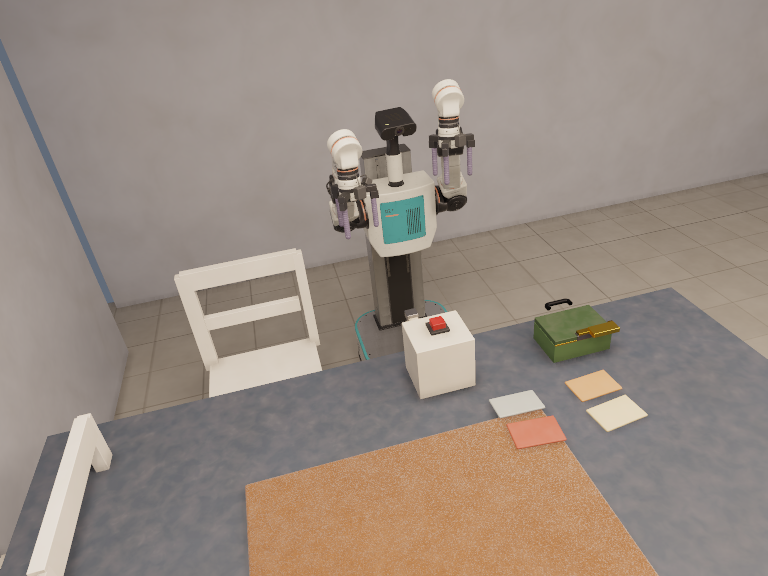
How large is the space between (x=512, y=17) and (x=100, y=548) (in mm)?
3459

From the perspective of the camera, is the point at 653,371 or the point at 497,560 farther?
the point at 653,371

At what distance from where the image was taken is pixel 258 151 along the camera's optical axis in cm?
348.6

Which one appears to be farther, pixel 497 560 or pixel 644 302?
pixel 644 302

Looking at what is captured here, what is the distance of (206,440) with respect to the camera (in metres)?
1.653

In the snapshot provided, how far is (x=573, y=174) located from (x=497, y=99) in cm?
89.1

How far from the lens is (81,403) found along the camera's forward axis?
2.523 meters

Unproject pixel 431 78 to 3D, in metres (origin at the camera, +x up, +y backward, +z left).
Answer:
(1.326, -3.522, -0.301)

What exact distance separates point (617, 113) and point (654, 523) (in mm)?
3387

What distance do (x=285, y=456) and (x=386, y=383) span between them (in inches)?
15.57

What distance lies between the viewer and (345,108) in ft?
11.432

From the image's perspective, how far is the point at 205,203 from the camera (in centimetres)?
357.0

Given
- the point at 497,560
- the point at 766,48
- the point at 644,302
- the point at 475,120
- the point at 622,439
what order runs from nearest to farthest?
the point at 497,560
the point at 622,439
the point at 644,302
the point at 475,120
the point at 766,48

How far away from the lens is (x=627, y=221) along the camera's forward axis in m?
4.125

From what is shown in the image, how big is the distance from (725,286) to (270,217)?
286.8 centimetres

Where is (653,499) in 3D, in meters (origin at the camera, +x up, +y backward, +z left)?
(-0.513, -1.349, -0.653)

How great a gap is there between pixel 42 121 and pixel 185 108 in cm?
77.0

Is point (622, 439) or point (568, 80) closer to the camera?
point (622, 439)

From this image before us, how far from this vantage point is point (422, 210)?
235.9 centimetres

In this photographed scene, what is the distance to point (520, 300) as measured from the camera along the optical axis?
341.0 cm

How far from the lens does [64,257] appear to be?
2.694 meters

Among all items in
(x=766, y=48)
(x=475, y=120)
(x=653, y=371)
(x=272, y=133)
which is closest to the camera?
(x=653, y=371)

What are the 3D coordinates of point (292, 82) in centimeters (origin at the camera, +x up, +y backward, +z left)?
(122.9, -333.0, 54.7)
